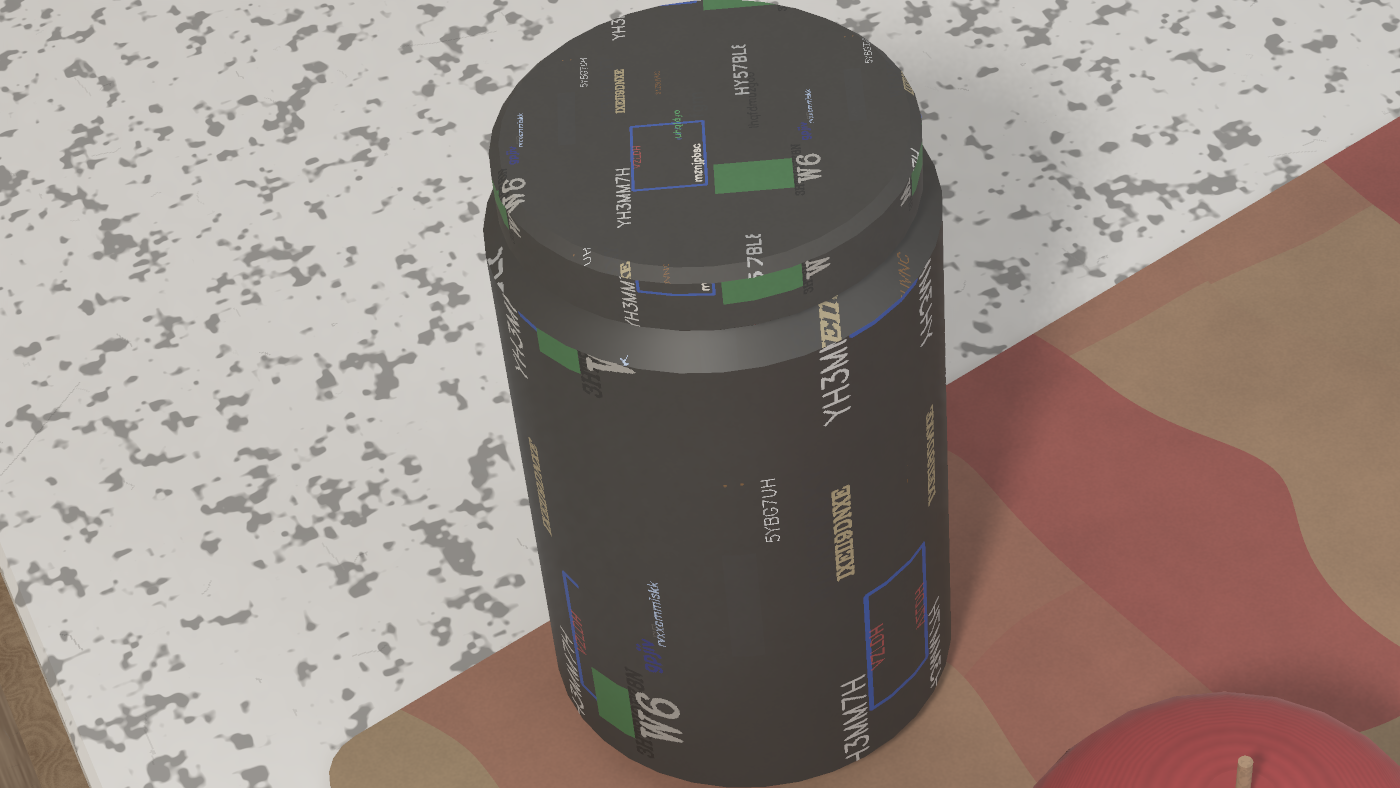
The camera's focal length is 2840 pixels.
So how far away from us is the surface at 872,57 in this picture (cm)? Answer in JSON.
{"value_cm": 51.5}

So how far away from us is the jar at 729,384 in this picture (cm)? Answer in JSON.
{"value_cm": 49.2}

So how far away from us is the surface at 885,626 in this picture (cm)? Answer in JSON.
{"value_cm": 55.4}

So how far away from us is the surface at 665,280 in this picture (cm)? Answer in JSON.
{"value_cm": 48.0}

